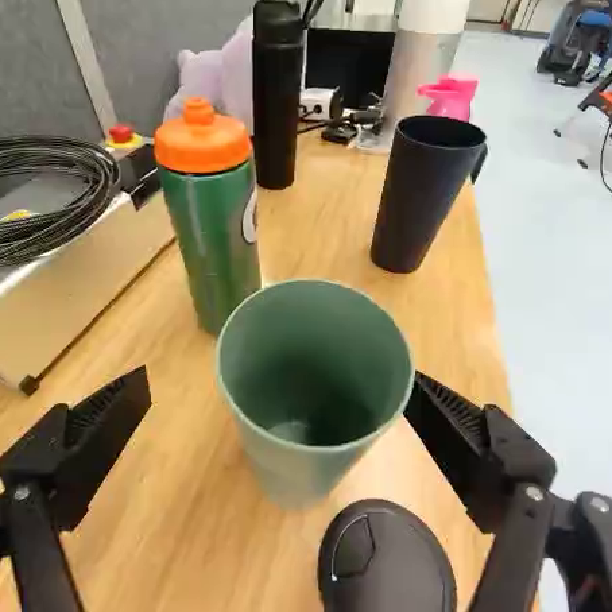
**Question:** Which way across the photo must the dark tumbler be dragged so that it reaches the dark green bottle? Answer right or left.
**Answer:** left

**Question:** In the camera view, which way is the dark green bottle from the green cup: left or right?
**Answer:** left

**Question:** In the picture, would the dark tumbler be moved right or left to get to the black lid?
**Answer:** left

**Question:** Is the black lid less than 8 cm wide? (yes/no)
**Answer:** Yes

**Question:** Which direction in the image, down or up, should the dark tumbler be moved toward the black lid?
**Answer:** up

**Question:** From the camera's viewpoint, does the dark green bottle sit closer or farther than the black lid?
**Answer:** closer

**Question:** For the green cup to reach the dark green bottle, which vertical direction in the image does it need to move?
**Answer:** up

